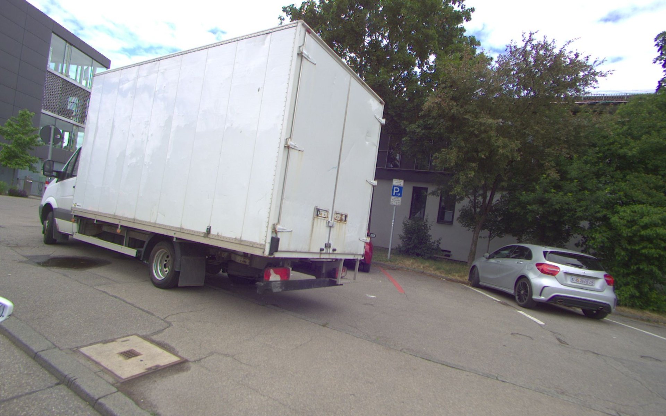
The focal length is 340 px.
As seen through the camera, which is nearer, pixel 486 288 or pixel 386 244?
pixel 486 288

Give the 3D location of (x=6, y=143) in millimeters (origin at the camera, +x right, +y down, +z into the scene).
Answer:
(-23155, -5035, 24144)

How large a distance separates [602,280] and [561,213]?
12.0ft

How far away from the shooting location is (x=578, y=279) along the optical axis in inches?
282

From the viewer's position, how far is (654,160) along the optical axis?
10.1 m

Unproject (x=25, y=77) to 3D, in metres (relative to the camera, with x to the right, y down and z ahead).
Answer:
(-22.55, -9.85, 24.96)

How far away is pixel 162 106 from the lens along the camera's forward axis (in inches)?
200

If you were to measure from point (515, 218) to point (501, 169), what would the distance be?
3.33 m

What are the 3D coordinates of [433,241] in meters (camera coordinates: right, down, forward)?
(5.25, 1.24, 18.09)

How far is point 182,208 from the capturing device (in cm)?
461

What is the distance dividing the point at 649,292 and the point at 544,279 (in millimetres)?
5892

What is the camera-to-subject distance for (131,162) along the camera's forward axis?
539 centimetres

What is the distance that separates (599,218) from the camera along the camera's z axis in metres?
10.7

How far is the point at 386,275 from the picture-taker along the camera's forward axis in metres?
9.66

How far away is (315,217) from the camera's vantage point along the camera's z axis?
4.34m

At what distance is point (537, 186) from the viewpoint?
35.2 ft

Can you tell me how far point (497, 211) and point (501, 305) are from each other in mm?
7116

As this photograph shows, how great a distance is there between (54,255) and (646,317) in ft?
47.5

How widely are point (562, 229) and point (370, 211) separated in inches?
342

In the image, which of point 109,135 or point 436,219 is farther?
point 436,219

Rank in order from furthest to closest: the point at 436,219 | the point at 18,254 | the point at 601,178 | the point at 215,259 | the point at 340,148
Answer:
the point at 436,219 > the point at 601,178 > the point at 18,254 > the point at 215,259 > the point at 340,148

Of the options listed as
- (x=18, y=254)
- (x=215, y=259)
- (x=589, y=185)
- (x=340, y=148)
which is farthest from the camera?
(x=589, y=185)

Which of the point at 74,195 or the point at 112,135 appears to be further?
the point at 74,195
